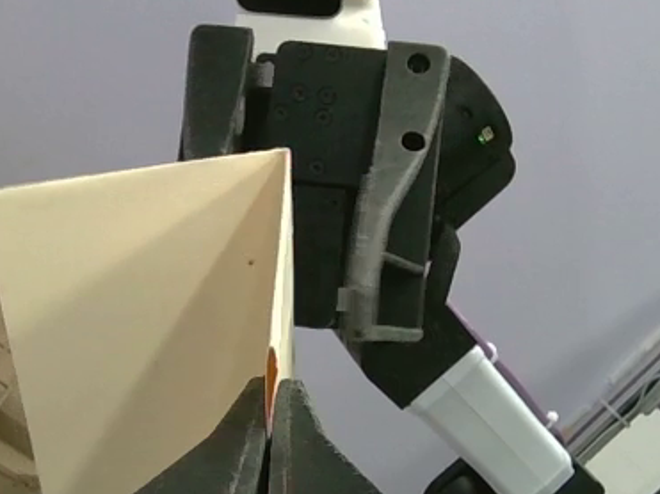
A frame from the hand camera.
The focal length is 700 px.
The distance between the camera and the surface at [415, 478] comes out to 85.4 centimeters.
The camera is separated from the surface at [137, 64] by 68.3 centimeters.
The direct distance between the surface at [429, 73] and the surface at [48, 31] works out to 54.1 centimeters.
